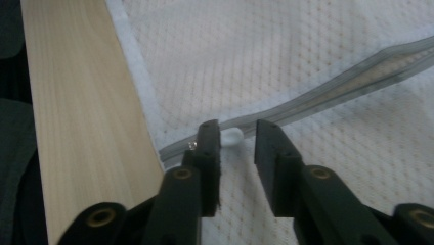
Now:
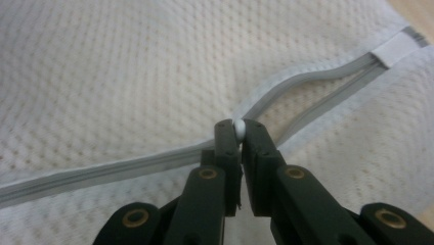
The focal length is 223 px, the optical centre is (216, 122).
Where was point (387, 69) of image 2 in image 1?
out of view
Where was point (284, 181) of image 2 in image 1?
on the gripper
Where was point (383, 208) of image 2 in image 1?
on the gripper
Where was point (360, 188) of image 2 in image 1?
out of view
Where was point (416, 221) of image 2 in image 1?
on the gripper
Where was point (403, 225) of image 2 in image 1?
on the gripper
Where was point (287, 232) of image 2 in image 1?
on the gripper
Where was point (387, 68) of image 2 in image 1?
out of view
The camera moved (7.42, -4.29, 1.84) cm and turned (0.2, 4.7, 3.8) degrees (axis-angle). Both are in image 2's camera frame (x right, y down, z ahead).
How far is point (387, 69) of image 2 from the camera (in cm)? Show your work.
Match in image 1: out of view, so can't triangulate
Depth ≈ 12.8 cm
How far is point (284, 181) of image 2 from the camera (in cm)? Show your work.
Match in image 1: it moves with the camera, so can't triangulate
Depth ≈ 6.4 cm
